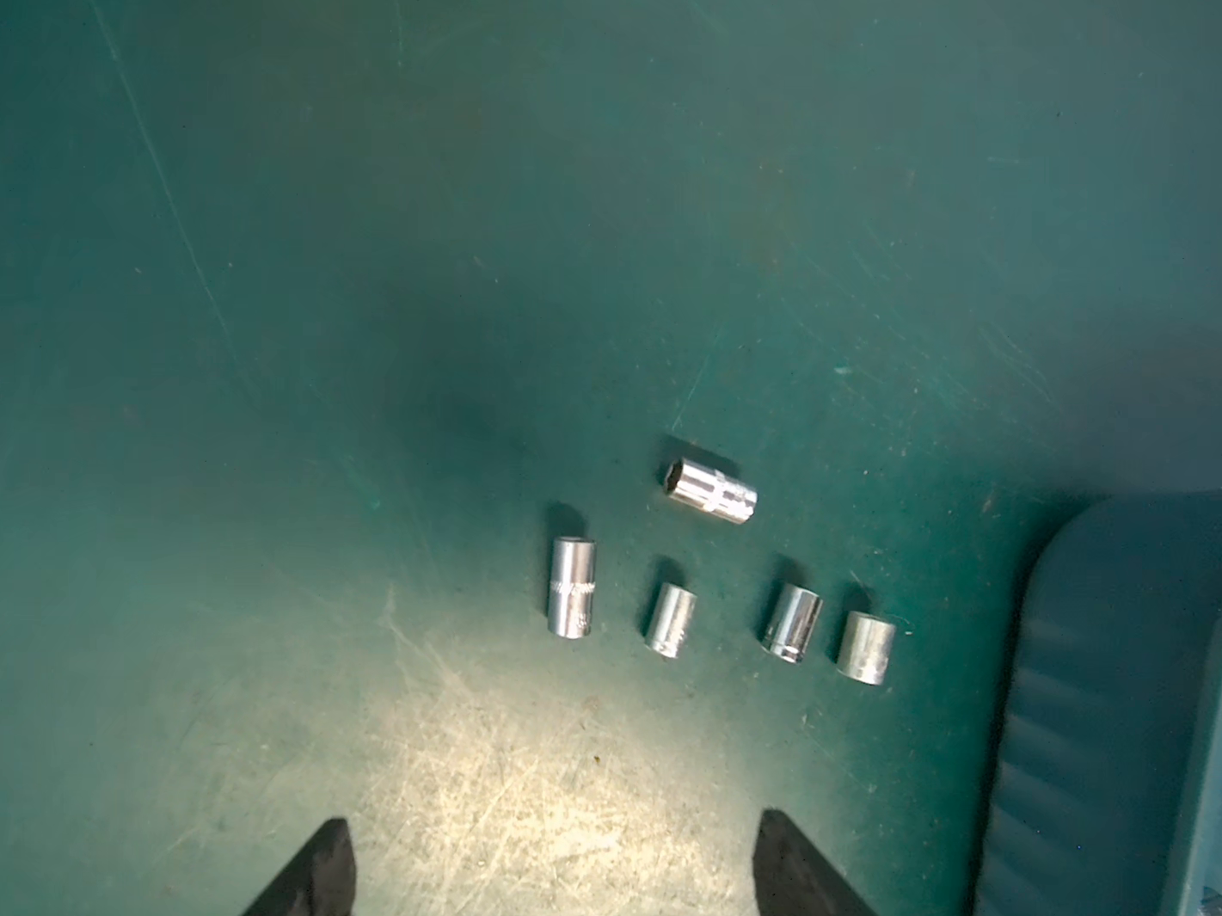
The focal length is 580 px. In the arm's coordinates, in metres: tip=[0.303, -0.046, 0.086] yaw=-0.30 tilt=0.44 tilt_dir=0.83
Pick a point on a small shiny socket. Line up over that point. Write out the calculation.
Small shiny socket: pixel (573, 550)
Going straight down, the gripper lands at: (507, 638)
Gap right in the picture ~ 0.017 m
Gap up in the picture ~ 0.025 m
Picture right, in the arm's axes = (cos(yaw), sin(yaw)) = (cos(-0.30), sin(-0.30)) = (0.955, -0.296)
Picture up, in the arm's axes = (-sin(yaw), cos(yaw)) = (0.296, 0.955)
Move = gap right * picture right + gap up * picture up = 0.017 * (0.955, -0.296) + 0.025 * (0.296, 0.955) = (0.024, 0.019) m
New position = tip + move = (0.303, -0.046) + (0.024, 0.019) = (0.327, -0.027) m
Length of the move = sqrt(0.024**2 + 0.019**2) = 0.031 m
Lined up before the move (within 0.02 m)? 0.031 >= 0.02, so no
